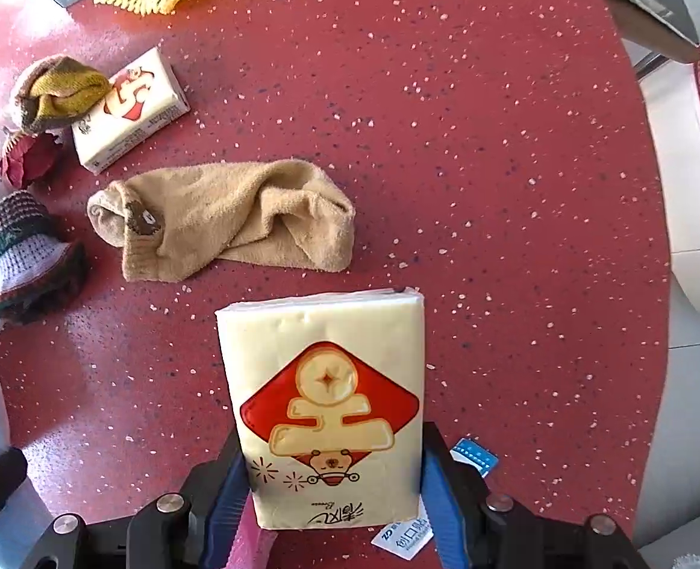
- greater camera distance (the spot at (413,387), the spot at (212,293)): The spot at (212,293).
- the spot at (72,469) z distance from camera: 18.2 cm.
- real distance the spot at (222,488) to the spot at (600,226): 24.0 cm.
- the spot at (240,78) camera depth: 19.4 cm.
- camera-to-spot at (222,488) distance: 7.4 cm.
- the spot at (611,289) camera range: 19.3 cm.
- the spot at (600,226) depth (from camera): 19.4 cm.
